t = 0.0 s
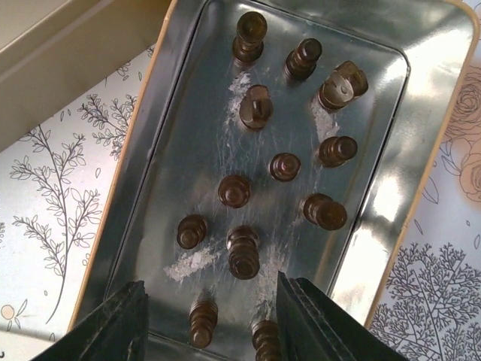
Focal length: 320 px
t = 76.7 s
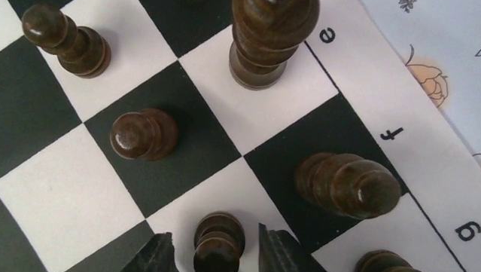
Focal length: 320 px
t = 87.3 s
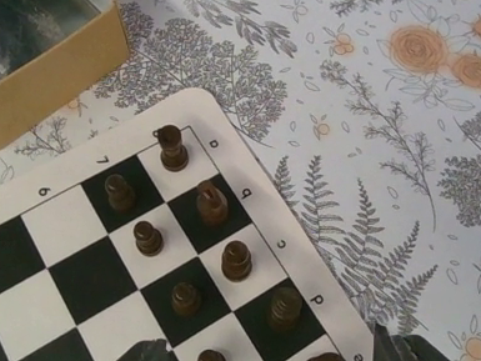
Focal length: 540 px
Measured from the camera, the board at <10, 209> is 316 mm away.
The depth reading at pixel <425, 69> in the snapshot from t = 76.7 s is 106 mm.
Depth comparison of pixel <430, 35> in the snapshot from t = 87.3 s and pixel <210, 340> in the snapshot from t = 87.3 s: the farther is pixel <430, 35> in the snapshot from t = 87.3 s.
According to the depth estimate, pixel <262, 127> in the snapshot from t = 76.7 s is 103 mm from the camera.
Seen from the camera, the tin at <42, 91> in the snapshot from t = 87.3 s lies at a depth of 322 mm.
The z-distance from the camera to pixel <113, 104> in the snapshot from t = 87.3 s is 344 mm.
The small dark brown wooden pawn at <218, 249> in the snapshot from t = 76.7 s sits 76 mm from the camera.
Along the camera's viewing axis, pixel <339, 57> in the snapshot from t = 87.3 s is 358 mm out.
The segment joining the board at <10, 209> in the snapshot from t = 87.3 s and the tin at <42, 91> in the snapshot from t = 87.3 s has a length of 71 mm.
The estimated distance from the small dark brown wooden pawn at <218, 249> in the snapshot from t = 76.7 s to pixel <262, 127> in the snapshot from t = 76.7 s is 42 mm.
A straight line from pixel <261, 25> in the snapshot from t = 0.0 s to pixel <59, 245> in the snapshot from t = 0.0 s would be 157 mm long.
